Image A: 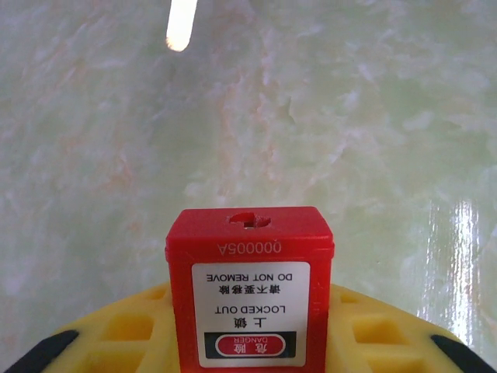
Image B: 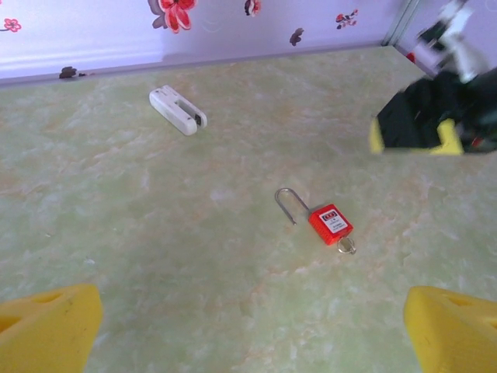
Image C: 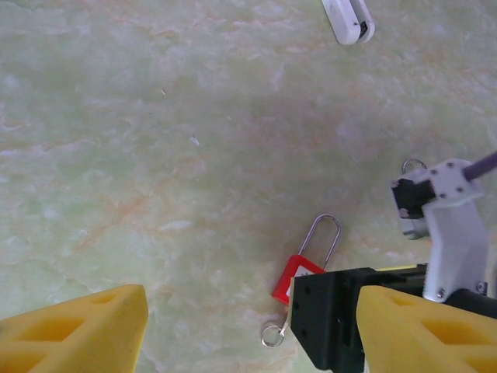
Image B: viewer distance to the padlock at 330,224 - 40 centimeters
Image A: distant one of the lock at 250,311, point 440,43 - point 440,43
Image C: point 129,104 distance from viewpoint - 31 centimeters
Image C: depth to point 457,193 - 17 centimeters
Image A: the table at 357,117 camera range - 25 centimeters
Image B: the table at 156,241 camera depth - 37 centimeters
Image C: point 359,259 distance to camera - 32 centimeters
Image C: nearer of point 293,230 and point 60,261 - point 60,261
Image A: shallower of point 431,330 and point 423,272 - point 431,330
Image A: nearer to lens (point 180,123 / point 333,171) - point 333,171
